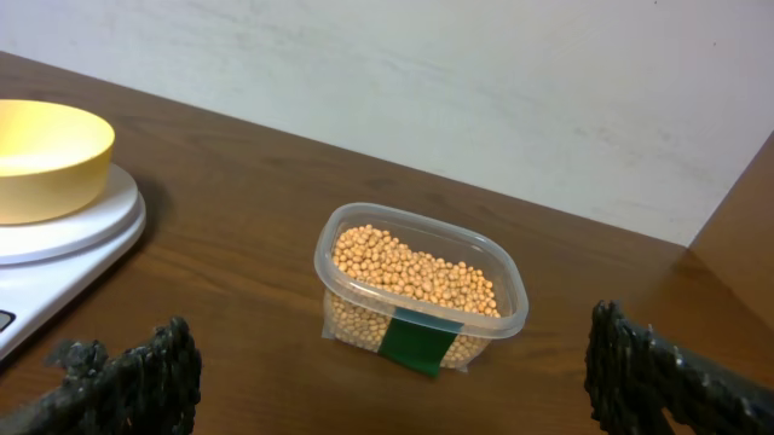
the pale-yellow bowl at [57, 138] lateral offset from jaws:
Left by 26.6 centimetres.
Euclidean distance to the white scale at [61, 251] from fingertips:
27.5 centimetres.
depth at the pale-yellow bowl at [57, 138]:
31.5 centimetres.
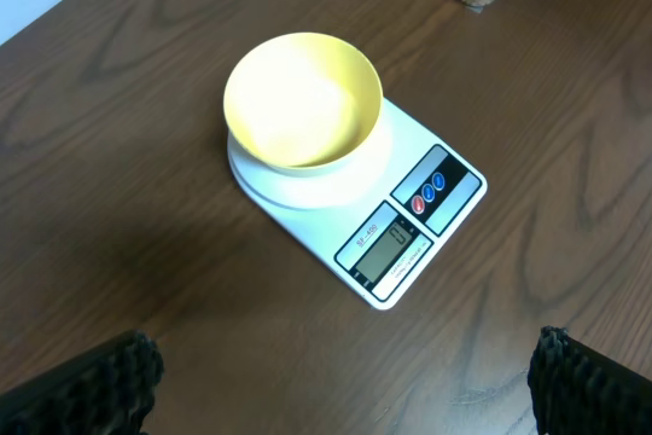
the pale-yellow bowl at [303, 91] lateral offset from jaws:
Left by 3.9 centimetres.
Euclidean distance to the white scale at [373, 213] from fingertips:
23.7 centimetres.
depth at the pale-yellow bowl at [303, 91]:
33.5 centimetres.
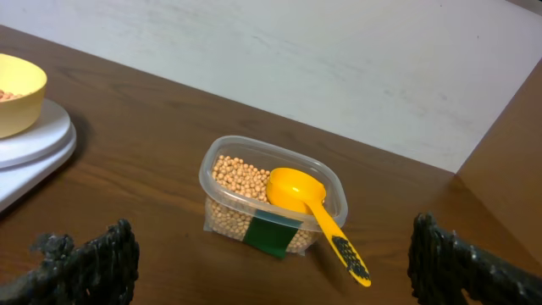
the bowl at [23, 77] lateral offset from jaws:
Left by 27.0 centimetres.
Euclidean distance to the bright yellow scoop at [296, 191] from fingertips:
19.5 centimetres.
depth at the scale at [36, 149]:
26.5 centimetres.
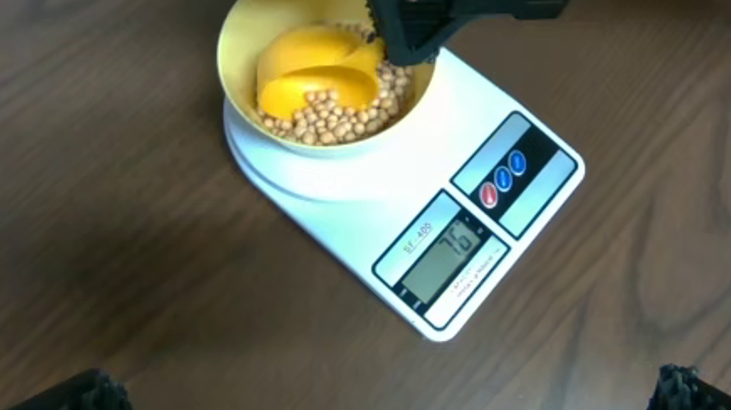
the scale at [427, 210] lateral offset from jaws:
Right by 2.1 centimetres.
Euclidean distance to the bright yellow scoop at [318, 59] from fingertips:
22.2 centimetres.
depth at the scale at [427, 210]:
32.8 centimetres.
